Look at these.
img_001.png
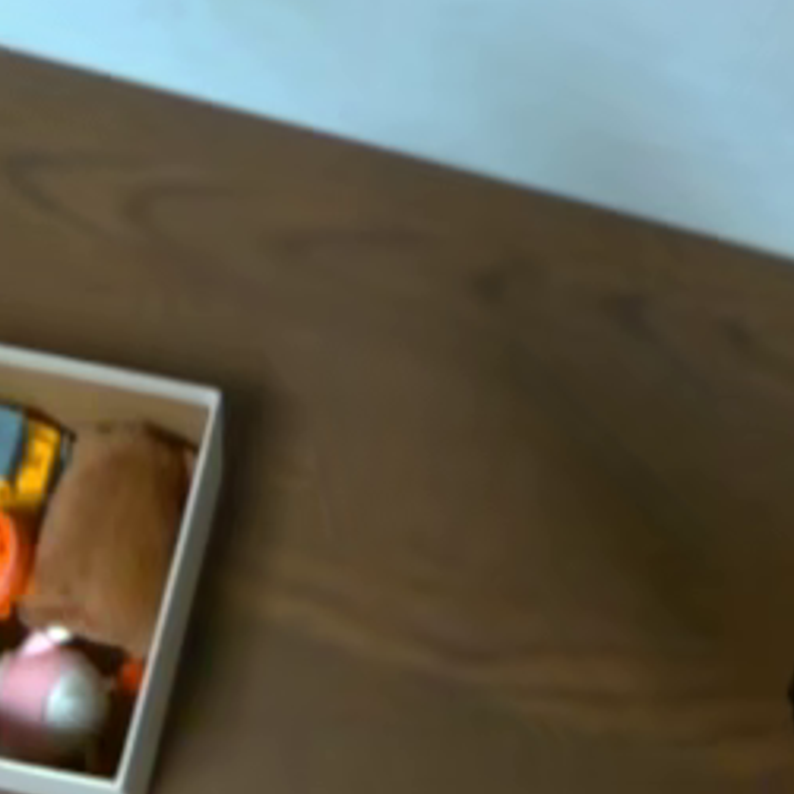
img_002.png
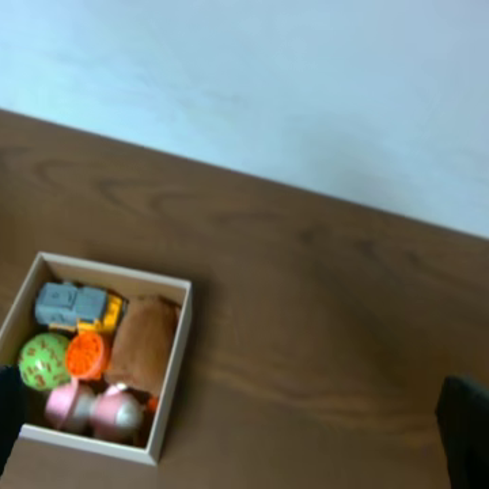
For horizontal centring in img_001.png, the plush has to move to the right.
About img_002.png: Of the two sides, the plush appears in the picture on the left.
